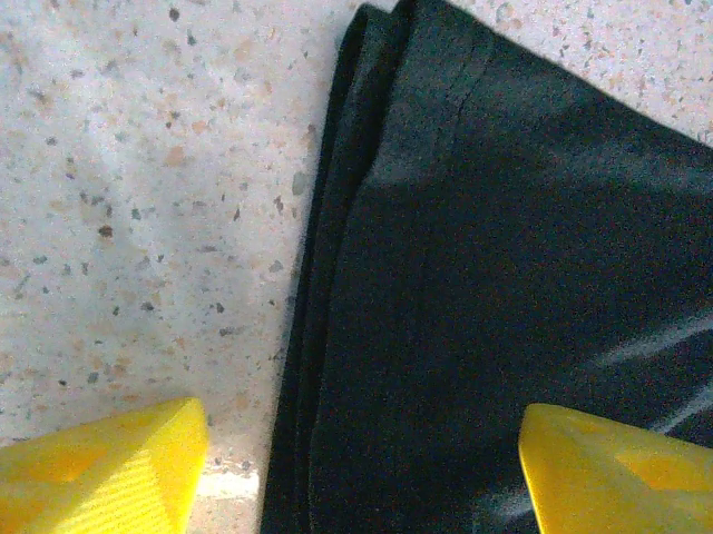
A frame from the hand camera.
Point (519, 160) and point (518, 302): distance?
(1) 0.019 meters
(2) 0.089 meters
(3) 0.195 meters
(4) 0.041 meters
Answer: 4
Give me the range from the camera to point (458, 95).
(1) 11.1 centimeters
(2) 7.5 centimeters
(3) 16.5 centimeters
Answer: 1
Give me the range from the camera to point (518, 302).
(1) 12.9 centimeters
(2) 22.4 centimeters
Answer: 1
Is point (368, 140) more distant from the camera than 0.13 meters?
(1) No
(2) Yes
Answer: 1
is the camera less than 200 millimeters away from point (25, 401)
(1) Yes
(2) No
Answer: 1
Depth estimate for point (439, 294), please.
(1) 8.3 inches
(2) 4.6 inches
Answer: 2
